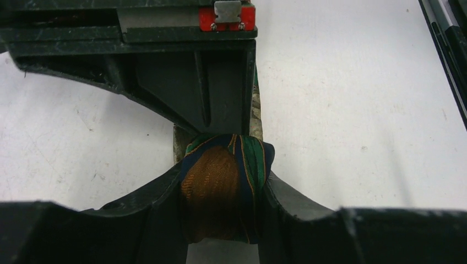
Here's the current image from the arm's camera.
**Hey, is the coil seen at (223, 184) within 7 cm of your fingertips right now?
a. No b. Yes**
b

